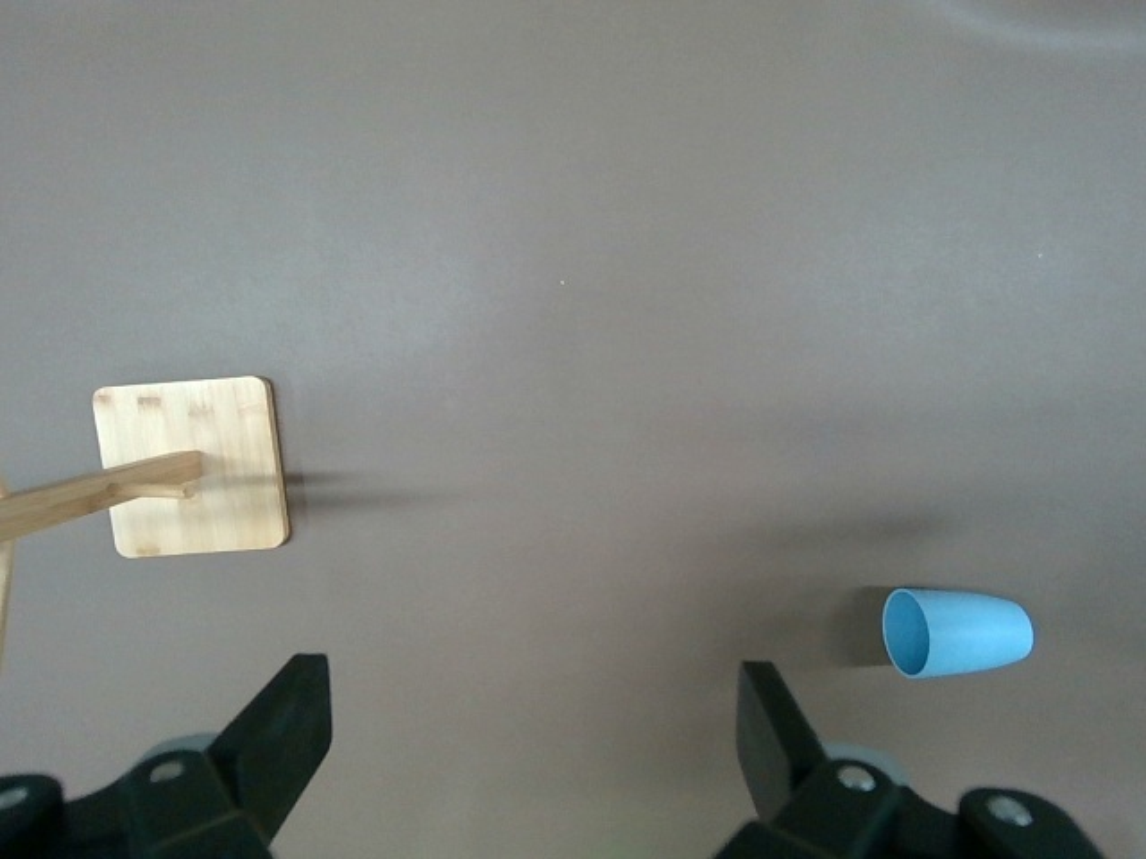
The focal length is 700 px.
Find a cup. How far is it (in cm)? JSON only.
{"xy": [940, 634], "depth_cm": 59.5}
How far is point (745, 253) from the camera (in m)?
0.619
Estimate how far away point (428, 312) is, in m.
0.623
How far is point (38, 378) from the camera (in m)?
0.628
